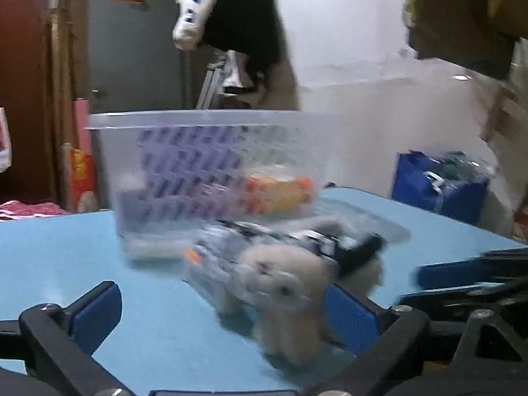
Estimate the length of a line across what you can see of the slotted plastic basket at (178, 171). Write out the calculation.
Actual span: about 24.3 cm
Edge pixels: (108, 186), (324, 177)
Span in the image = sqrt((324 - 108)^2 + (186 - 177)^2) = 216 px
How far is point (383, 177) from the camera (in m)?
1.109
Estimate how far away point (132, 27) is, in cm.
263.4
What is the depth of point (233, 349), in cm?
20.6
